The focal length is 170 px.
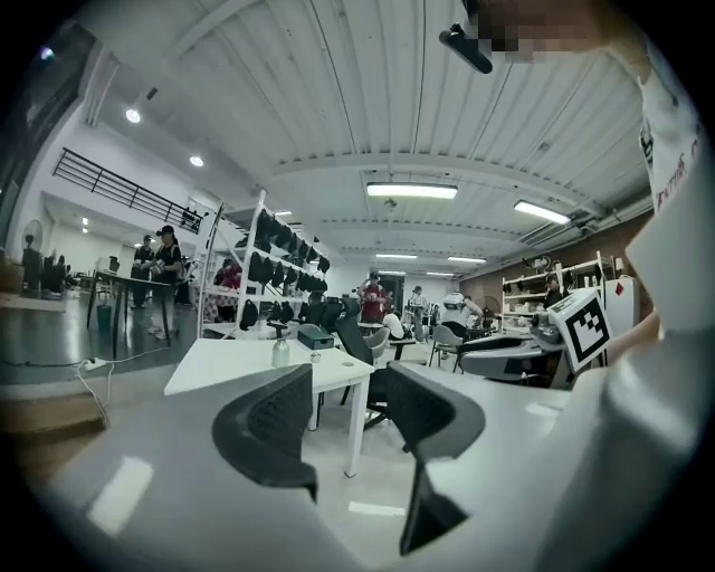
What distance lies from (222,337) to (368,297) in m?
2.671

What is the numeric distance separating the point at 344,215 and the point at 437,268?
315.3 cm

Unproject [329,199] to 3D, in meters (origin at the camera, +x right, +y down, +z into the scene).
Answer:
(-0.468, -1.609, 3.029)

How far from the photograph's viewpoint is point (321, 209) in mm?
3424

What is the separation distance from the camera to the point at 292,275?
6.319ft

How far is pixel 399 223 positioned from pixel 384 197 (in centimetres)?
103.5

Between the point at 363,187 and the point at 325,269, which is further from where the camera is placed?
the point at 325,269

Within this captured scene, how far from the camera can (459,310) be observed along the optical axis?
9.309 feet

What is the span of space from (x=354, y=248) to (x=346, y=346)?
162.51 inches

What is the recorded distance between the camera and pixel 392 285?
16.857 ft

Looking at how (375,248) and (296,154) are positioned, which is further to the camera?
(375,248)

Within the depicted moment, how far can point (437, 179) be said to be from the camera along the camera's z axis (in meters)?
2.120

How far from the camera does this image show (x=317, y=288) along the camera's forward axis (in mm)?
2753

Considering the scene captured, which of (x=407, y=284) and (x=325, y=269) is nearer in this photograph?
(x=325, y=269)

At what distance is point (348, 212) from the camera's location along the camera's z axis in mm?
3494

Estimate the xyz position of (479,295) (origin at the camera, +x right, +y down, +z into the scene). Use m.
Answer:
(4.052, 0.411, 4.640)

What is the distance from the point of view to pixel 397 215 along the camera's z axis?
3.388 meters

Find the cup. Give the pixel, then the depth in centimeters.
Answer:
(279, 351), 64.0 centimeters
